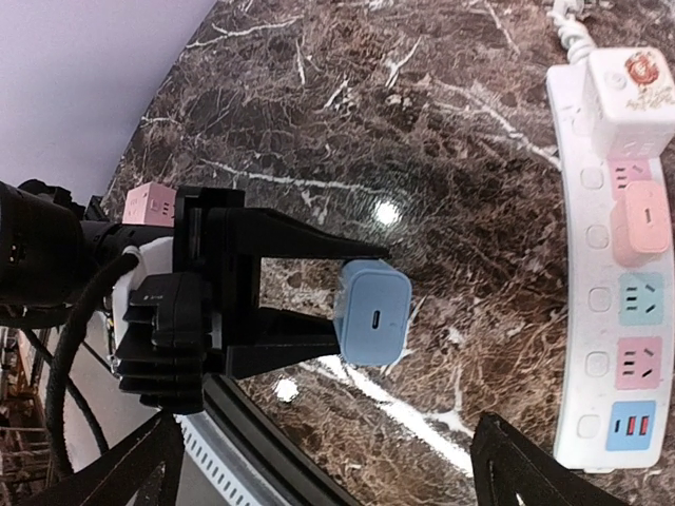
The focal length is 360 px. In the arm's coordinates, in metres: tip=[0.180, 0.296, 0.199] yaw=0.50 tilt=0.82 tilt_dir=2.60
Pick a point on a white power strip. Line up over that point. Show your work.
White power strip: at (615, 406)
Where the gripper would land: (449, 373)
Offset right in the image ~ 0.121 m
Offset up in the image ~ -0.029 m
Image right, in the arm's axes = (cos(yaw), sin(yaw)) = (cos(0.50), sin(0.50)) = (0.878, 0.479)
Image up, in the arm's axes = (-sin(yaw), cos(yaw)) = (-0.479, 0.878)
Move = offset right * image right + offset up * image up = 0.121 * (0.878, 0.479) + (-0.029) * (-0.479, 0.878) = (0.120, 0.032) m
New position = tip + move = (0.180, 0.296) + (0.120, 0.032) = (0.300, 0.328) m
Distance to move = sqrt(0.120**2 + 0.032**2) = 0.124 m
Lined up already (within 0.02 m)? 0.124 >= 0.02, so no
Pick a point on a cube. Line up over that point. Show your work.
Cube: at (151, 202)
Where the gripper would land: (449, 373)
Offset right in the image ~ -0.326 m
Offset up in the image ~ 0.188 m
Image right, in the arm's axes = (cos(yaw), sin(yaw)) = (cos(0.50), sin(0.50)) = (0.878, 0.479)
Image up, in the arm's axes = (-sin(yaw), cos(yaw)) = (-0.479, 0.878)
Move = offset right * image right + offset up * image up = -0.326 * (0.878, 0.479) + 0.188 * (-0.479, 0.878) = (-0.376, 0.009) m
New position = tip + move = (0.180, 0.296) + (-0.376, 0.009) = (-0.196, 0.305) m
Distance to move = sqrt((-0.376)**2 + 0.009**2) = 0.376 m
Lined up already (within 0.02 m)? 0.376 >= 0.02, so no
